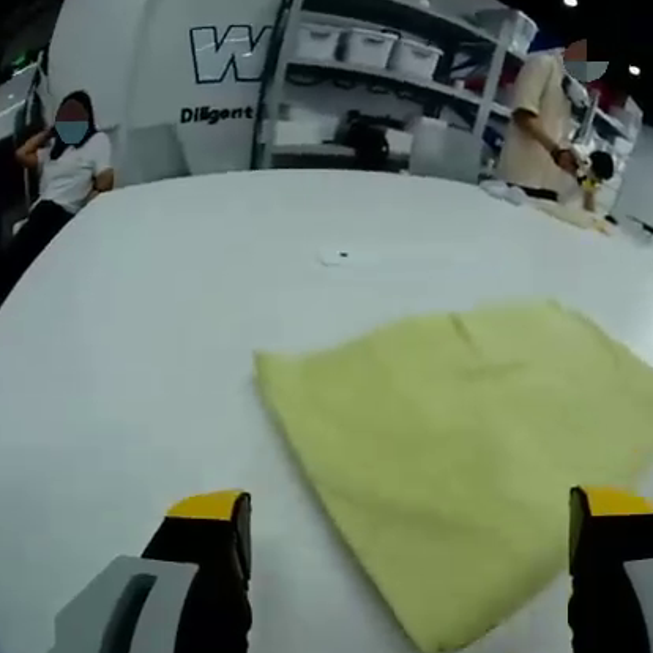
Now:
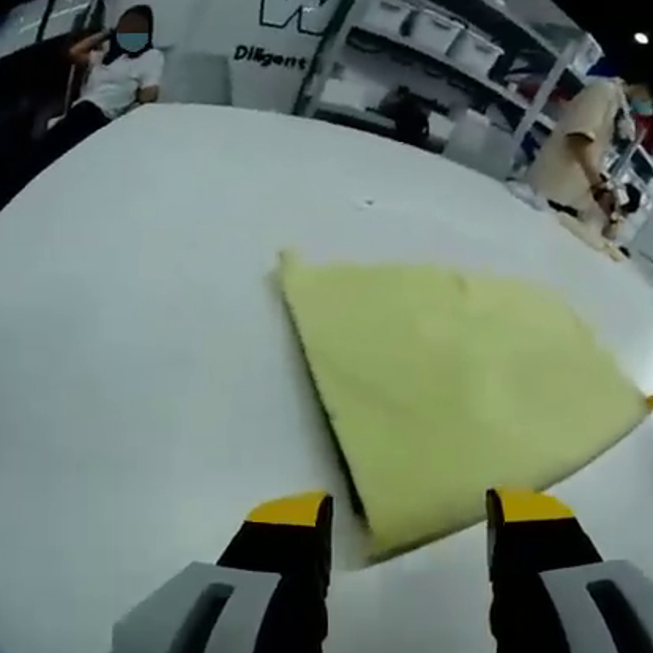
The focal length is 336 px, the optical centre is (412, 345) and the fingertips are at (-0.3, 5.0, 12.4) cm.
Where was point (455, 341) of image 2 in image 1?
[463, 402]
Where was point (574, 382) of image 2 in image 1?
[596, 399]
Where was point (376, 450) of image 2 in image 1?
[405, 567]
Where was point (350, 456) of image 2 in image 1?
[387, 592]
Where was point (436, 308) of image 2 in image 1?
[435, 367]
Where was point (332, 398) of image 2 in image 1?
[353, 531]
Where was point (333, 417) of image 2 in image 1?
[361, 555]
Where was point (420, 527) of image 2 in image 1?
[466, 628]
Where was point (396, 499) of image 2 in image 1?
[436, 609]
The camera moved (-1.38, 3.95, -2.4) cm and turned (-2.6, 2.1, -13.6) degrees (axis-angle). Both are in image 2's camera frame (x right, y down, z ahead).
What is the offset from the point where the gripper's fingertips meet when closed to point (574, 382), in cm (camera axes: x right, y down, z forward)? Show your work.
Match in image 1: (596, 399)
Lens distortion: too large to triangulate
Depth by eye ~ 29.4 cm
Right of the camera ~ 15.6 cm
Down from the camera ~ 3.6 cm
From the fingertips = (right, down, depth) - fingertips = (15.6, 3.6, 29.4) - (-0.3, 5.0, 12.4) = (15.9, -1.4, 17.0) cm
Between the fingers? no
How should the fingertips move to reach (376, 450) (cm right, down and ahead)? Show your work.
Match in image 1: (405, 567)
Lens distortion: too large to triangulate
Depth by eye ~ 15.9 cm
Right of the camera ~ -1.8 cm
Down from the camera ~ 5.2 cm
From the fingertips = (right, down, depth) - fingertips = (-1.8, 5.2, 15.9) - (-0.3, 5.0, 12.4) = (-1.5, 0.2, 3.5) cm
Between the fingers? no
